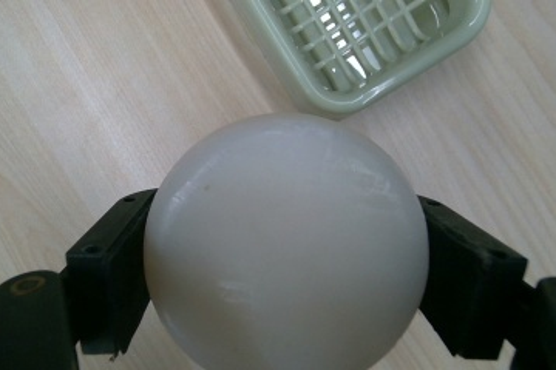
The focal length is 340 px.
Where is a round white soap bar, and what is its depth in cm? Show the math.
Location: (286, 250)
Endpoints: (145, 242), (427, 242)
Apparent size = 427 − 145 = 282 px
Physical size ≈ 6.4 cm
Distance = focal length × physical size / apparent size = 340 × 6.4 / 282 = 7.7 cm
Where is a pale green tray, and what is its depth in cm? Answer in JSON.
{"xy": [345, 48], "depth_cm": 16.2}
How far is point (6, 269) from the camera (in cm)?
19.3
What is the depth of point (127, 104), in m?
0.177
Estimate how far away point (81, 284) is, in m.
0.066
